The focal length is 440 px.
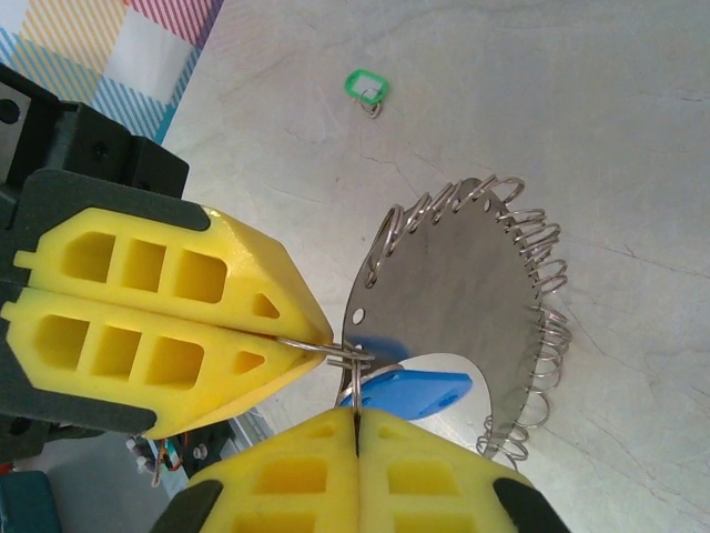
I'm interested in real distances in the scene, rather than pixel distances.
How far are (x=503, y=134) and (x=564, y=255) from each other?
0.09 meters

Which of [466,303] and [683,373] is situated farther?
[683,373]

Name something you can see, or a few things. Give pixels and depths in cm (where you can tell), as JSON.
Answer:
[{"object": "keyring", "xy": [466, 279]}, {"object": "ring", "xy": [366, 88]}, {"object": "blue key tag", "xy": [416, 389], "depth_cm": 13.2}]

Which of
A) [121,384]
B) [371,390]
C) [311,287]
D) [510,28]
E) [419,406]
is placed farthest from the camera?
[311,287]

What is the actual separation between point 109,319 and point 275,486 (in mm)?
49

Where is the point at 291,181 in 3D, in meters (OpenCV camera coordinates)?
(-0.053, -0.078, 0.392)

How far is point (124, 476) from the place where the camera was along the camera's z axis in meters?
0.50

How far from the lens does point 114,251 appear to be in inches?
3.62

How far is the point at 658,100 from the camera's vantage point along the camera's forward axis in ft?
0.72

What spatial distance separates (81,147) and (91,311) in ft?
0.20

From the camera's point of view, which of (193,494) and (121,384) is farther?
(121,384)

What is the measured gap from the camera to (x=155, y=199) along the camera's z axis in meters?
0.09

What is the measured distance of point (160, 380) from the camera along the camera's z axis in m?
0.09

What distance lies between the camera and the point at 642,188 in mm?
218

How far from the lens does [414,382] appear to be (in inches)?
5.04

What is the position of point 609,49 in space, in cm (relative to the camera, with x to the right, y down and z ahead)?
(14.3, -12.0, 23.8)

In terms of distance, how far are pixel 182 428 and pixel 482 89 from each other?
27.4 centimetres

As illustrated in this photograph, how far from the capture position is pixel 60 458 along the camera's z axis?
24.06 inches
